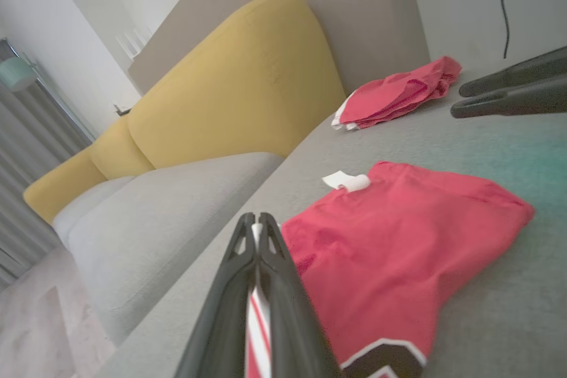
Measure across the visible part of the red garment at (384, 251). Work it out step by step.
True size ≈ 12.6 cm
Edges: (315, 202), (448, 297)
Size in pixels = √((448 − 315)² + (297 − 202)²) = 163 px
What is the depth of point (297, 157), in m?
0.459
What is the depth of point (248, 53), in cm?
62.5
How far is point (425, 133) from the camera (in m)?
0.302
